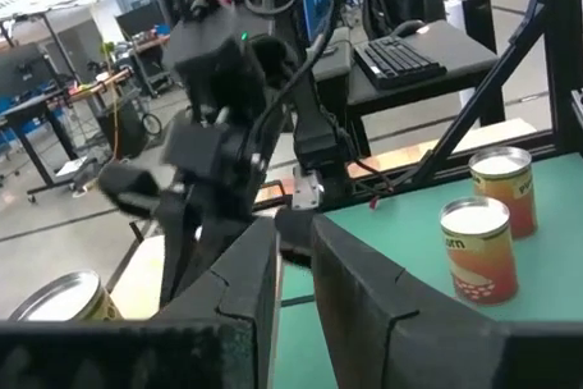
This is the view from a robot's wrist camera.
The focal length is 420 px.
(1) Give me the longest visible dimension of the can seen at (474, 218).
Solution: 11.5 cm
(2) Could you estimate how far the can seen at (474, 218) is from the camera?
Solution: 43.5 cm
